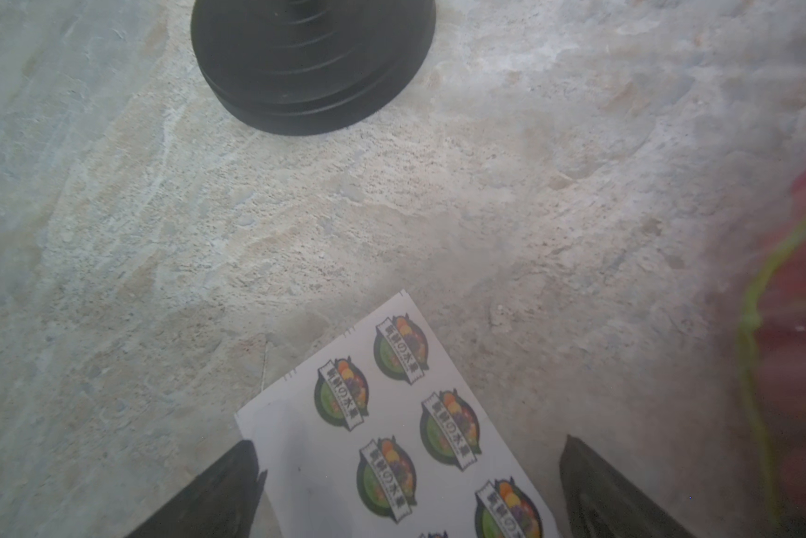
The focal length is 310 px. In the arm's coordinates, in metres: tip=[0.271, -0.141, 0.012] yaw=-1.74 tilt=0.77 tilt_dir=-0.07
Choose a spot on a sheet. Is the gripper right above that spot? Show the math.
Sheet: pixel (390, 428)
Where the gripper would land: (410, 445)
Error right in the image ≈ -0.007 m
Error up in the image ≈ 0.005 m
Image right, in the arm's axes = (cos(yaw), sin(yaw)) = (cos(-1.74), sin(-1.74)) = (-0.168, -0.986)
Image up, in the arm's axes = (-sin(yaw), cos(yaw)) = (0.986, -0.168)
Move = error right × image right + error up × image up = -0.007 × (-0.168, -0.986) + 0.005 × (0.986, -0.168) = (0.006, 0.006) m
New position = tip + move = (0.271, -0.141) + (0.006, 0.006) = (0.277, -0.135) m
Length of the move = √(0.006² + 0.006²) = 0.008 m
Lined up (within 0.02 m)? 0.008 < 0.02, so yes
